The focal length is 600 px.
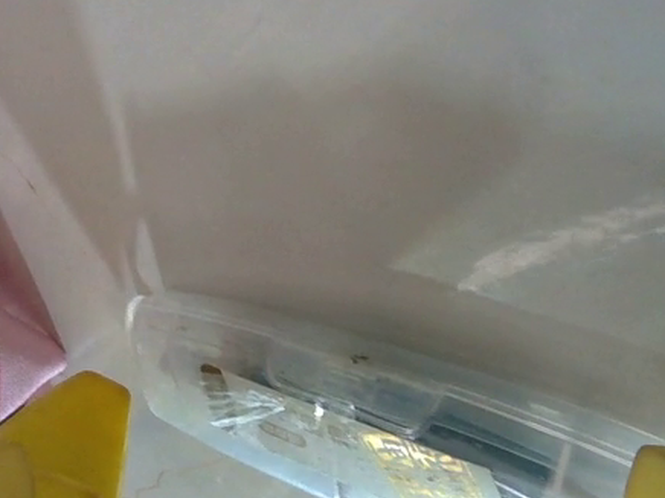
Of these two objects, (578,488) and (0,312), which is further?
(0,312)

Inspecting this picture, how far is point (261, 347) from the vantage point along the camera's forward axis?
14.9 cm

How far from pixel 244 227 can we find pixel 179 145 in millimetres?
22

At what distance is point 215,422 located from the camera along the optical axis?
17.5cm

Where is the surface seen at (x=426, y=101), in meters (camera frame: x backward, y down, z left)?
(-0.094, -0.023, -0.015)

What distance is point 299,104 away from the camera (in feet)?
0.347

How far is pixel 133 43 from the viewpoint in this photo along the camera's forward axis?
11.8cm

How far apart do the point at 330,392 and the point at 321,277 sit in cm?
2.9

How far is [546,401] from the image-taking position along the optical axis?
0.112 m

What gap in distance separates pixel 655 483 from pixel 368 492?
0.249 ft

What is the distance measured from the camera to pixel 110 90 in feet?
0.423

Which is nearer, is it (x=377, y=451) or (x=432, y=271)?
(x=432, y=271)

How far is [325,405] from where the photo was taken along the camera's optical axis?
140 millimetres

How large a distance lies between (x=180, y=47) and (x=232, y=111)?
0.015 m

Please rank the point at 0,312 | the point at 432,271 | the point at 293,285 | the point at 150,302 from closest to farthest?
the point at 432,271
the point at 293,285
the point at 150,302
the point at 0,312

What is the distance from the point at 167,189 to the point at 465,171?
7.2cm

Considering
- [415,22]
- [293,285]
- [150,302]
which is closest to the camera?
[415,22]

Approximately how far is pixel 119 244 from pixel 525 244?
107 mm

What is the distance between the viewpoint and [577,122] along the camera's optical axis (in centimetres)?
8.4

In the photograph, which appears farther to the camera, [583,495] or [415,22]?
[583,495]

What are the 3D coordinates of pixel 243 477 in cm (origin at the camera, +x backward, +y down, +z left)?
(-19.6, 7.6, 2.9)

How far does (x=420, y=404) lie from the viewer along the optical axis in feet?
0.414

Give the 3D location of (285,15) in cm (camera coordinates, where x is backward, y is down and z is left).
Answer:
(-9.8, -3.8, 0.8)
